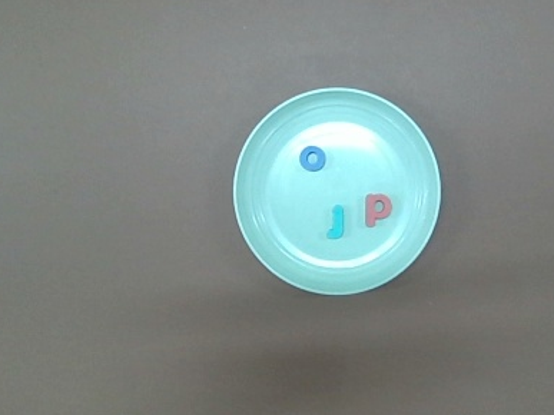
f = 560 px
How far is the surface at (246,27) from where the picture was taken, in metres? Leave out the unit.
0.550
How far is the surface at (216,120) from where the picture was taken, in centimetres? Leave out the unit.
55.9
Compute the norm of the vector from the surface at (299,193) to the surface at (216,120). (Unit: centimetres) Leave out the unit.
10.9
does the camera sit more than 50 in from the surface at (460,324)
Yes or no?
No.
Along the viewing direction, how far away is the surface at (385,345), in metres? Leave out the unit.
0.556
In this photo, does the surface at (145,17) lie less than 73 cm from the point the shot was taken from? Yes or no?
Yes.
